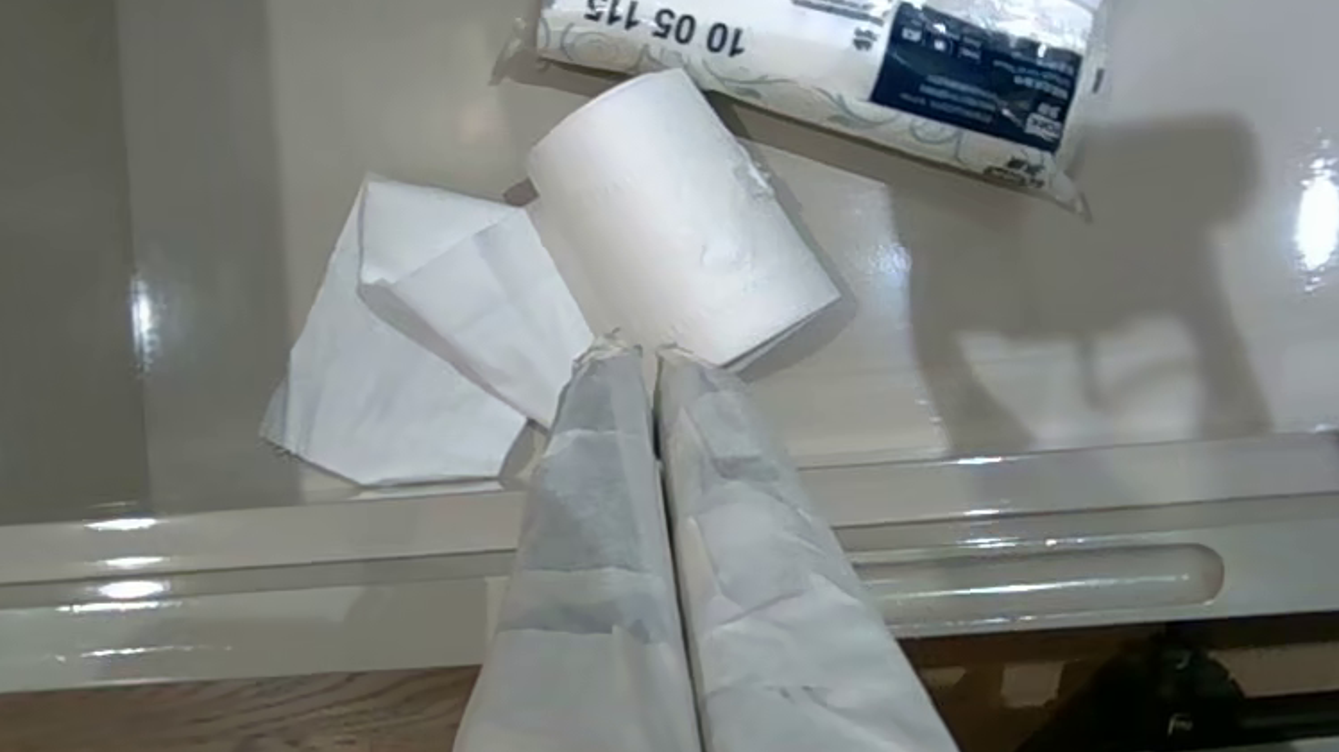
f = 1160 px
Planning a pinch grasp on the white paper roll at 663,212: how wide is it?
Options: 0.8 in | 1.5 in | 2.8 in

2.8 in

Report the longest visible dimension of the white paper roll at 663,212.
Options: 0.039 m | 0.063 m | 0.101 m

0.101 m

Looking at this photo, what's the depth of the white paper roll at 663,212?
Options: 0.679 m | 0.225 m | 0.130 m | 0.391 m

0.391 m

